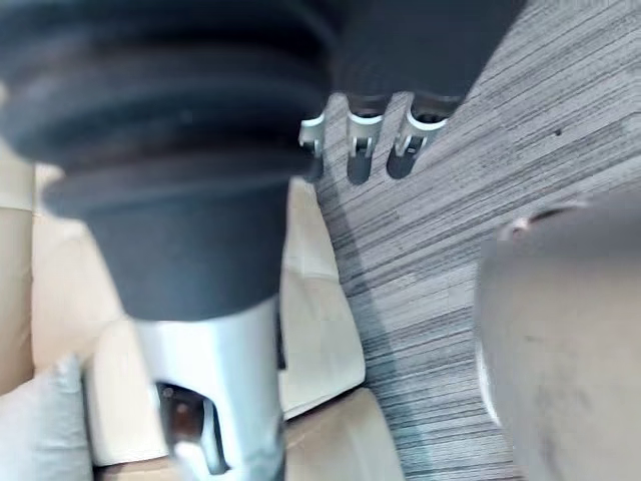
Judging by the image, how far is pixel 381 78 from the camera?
6.1cm

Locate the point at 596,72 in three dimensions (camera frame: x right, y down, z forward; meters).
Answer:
(0.469, -0.293, 0.485)

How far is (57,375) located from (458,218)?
27.90 inches

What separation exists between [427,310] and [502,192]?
0.25m

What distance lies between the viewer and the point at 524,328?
0.08 metres

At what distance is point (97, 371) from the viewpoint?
0.48 metres

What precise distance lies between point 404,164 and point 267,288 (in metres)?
0.16

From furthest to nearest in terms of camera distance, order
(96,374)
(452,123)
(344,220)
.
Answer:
(344,220)
(452,123)
(96,374)

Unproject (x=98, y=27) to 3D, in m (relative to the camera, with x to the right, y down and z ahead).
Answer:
(-0.025, -0.026, 0.035)

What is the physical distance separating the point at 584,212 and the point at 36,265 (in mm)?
964

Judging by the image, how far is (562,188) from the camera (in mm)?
492

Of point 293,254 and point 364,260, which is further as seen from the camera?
point 364,260

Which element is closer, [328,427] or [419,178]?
[328,427]

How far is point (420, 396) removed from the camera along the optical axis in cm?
56.7

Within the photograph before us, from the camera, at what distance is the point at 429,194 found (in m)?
0.61

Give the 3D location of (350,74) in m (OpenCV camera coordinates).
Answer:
(0.007, -0.034, 0.058)

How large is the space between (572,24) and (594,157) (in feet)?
0.81

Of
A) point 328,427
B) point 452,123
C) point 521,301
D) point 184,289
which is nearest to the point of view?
point 184,289

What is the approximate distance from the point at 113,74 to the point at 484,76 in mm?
721

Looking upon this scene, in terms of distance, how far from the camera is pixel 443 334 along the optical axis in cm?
55.9

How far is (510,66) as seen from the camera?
0.56 meters

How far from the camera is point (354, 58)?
54mm
